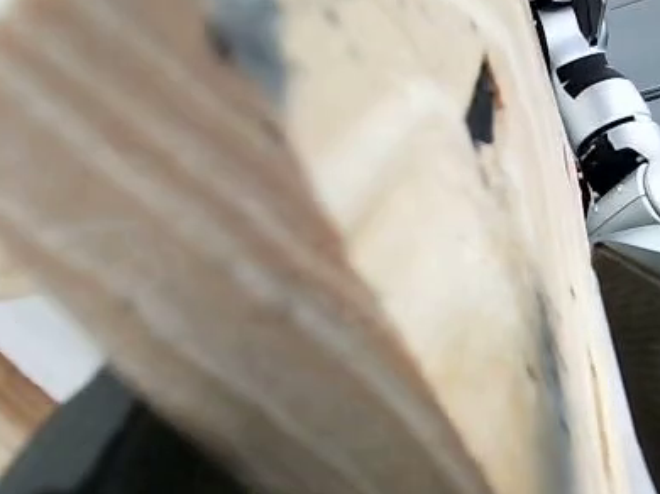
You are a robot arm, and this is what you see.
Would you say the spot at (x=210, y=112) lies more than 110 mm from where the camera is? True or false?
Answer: False.
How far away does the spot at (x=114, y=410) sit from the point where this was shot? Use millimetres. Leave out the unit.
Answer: 61
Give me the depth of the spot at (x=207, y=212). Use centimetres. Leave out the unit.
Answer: 4.9
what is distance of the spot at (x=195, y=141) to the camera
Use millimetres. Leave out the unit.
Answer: 47
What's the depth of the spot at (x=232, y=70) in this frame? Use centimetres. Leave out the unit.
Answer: 4.3
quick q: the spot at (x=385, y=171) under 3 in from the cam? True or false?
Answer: True.
